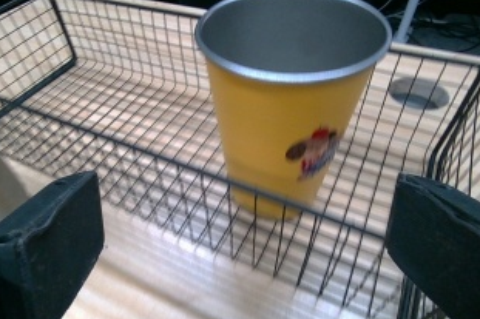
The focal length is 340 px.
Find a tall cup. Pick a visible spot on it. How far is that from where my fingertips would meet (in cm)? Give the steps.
Where the fingertips would meet: at (243, 196), depth ≈ 11.2 cm
Tall cup: at (294, 45), depth ≈ 19.2 cm
Forward = object depth - fingertip depth = 19.2 - 11.2 = 8.0 cm
Right of the fingertips ≈ 3.5 cm
Down from the fingertips ≈ -8.2 cm
Total distance = sqrt(forward^2 + right^2 + down^2) = sqrt(8.0^2 + 3.5^2 + (-8.2)^2) = 12.0 cm
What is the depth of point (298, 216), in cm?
21.9
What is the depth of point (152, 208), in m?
0.233
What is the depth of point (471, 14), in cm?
168.4
